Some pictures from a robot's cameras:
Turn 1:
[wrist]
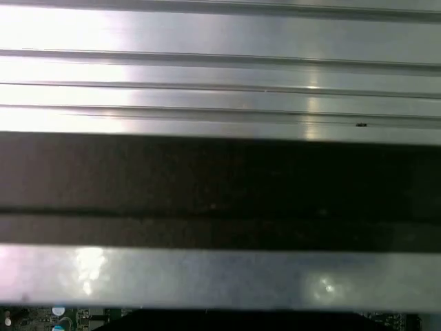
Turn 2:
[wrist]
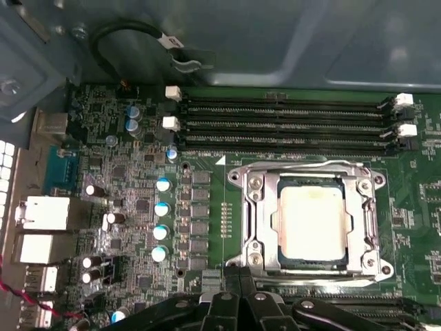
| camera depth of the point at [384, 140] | 7 inches |
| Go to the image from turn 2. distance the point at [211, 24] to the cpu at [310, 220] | 5 inches |
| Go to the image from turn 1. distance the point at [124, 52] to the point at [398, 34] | 8 inches |
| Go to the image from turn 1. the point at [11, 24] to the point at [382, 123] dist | 11 inches |
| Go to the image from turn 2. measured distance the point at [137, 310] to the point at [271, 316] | 4 inches |
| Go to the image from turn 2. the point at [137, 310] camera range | 6 inches |
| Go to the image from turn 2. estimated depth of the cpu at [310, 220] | 6 inches |
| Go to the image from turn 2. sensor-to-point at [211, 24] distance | 5 inches |
